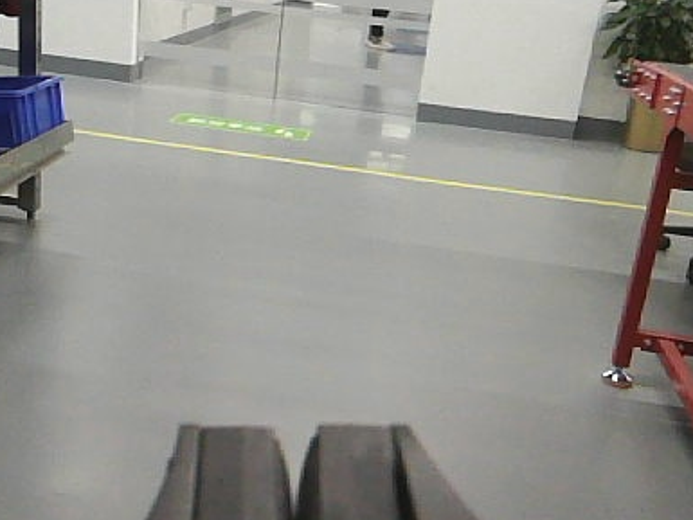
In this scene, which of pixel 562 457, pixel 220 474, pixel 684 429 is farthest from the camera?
pixel 684 429

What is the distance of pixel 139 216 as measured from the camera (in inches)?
125.60

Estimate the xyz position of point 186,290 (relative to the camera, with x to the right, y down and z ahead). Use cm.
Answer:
(-47.1, 9.1, 259.2)

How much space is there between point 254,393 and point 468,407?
51.2 centimetres

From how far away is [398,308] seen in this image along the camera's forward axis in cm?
265.8

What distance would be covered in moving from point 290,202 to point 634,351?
1522mm

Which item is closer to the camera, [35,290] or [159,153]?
[35,290]

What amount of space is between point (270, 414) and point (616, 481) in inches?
29.41

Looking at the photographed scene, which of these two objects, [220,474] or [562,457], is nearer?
[220,474]

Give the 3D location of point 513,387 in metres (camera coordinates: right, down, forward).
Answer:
(0.421, 0.323, 2.276)

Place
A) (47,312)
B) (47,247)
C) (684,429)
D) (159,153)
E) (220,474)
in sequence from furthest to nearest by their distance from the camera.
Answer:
1. (159,153)
2. (47,247)
3. (47,312)
4. (684,429)
5. (220,474)

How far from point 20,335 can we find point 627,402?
1528 mm

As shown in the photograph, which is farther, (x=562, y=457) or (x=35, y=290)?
(x=35, y=290)

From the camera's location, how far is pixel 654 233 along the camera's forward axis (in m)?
2.26

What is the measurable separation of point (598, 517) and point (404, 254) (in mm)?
1469

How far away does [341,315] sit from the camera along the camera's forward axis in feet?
8.41

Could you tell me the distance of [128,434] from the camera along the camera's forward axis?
6.035 ft

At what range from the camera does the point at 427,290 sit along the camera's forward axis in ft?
9.27

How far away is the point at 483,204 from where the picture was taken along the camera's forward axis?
3883 millimetres

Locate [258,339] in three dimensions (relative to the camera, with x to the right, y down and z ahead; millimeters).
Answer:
(-233, 211, 2344)

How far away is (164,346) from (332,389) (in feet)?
1.48

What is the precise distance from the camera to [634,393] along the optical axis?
2331mm

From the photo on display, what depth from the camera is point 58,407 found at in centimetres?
190.7
